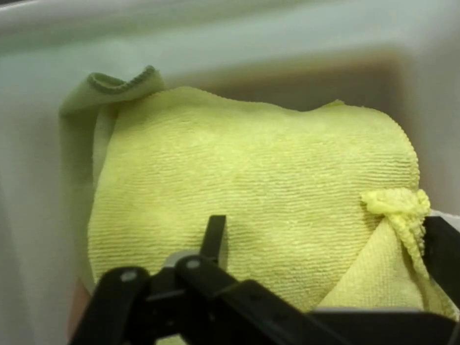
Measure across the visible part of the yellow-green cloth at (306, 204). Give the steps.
Real size ≈ 15.5 cm
Endpoints: (97, 184), (425, 216)
Size in the image = sqrt((425 - 97)^2 + (216 - 184)^2) = 330 px
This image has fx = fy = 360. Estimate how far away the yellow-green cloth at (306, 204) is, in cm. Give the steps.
Depth = focal length * real size / size in the image = 360 * 15.5 / 330 = 16.9 cm
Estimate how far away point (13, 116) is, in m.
0.187
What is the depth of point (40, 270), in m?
0.193
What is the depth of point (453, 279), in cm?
13.3
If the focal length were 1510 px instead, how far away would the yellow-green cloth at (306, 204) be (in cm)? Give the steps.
Depth = focal length * real size / size in the image = 1510 * 15.5 / 330 = 70.9 cm
